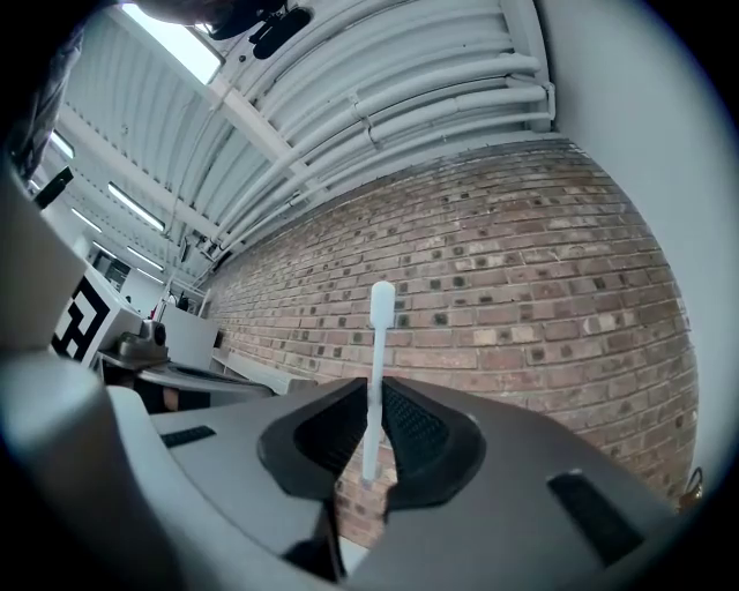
how far away is point [273, 322] from the camera in this shot
Answer: Roughly 35.6 inches
how far away is point [457, 380] from the camera in this shot
Answer: Roughly 15.9 inches
how far away is point [345, 327] from the camera in this shot
Answer: Roughly 25.5 inches
how far away is point [430, 318] from the camera in this shot
Answer: Roughly 20.2 inches
how far away is point [423, 189] from the camera in this shot
Answer: Roughly 30.6 inches
how far away is point [229, 218] from the camera in this shot
Answer: Roughly 54.1 inches
What's the as-the-crow-flies distance from point [457, 380] to point [273, 322]?
Answer: Roughly 36.9 inches
